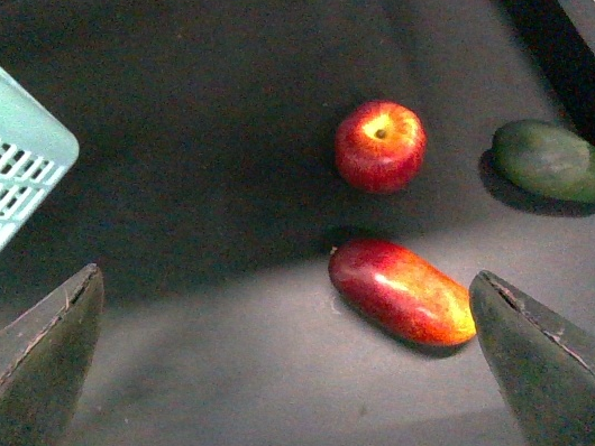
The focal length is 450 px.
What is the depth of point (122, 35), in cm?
60.7
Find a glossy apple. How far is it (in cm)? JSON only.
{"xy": [381, 145], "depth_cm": 38.0}
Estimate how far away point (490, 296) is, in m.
0.093
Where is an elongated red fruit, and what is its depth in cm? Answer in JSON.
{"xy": [401, 291], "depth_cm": 34.1}
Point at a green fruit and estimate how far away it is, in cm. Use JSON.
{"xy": [550, 160], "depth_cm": 35.9}
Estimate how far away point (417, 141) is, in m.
0.377
